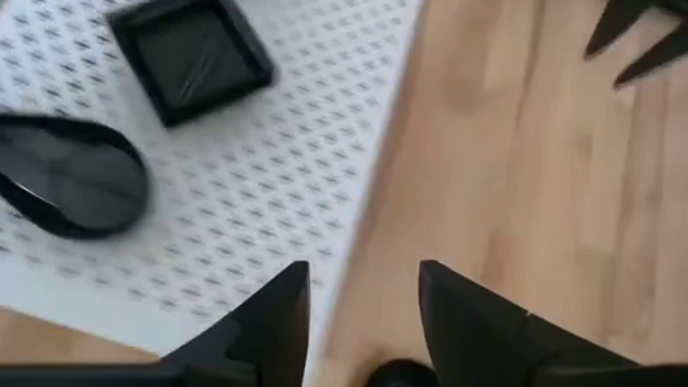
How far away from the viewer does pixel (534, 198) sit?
Looks like 43.1 centimetres.
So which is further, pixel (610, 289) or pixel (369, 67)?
That's pixel (610, 289).
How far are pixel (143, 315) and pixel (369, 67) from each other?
Close to 18.5 centimetres.
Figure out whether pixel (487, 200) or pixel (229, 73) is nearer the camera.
Pixel (229, 73), by the look of it.
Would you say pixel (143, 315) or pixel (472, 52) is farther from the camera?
Pixel (472, 52) is the farther one.
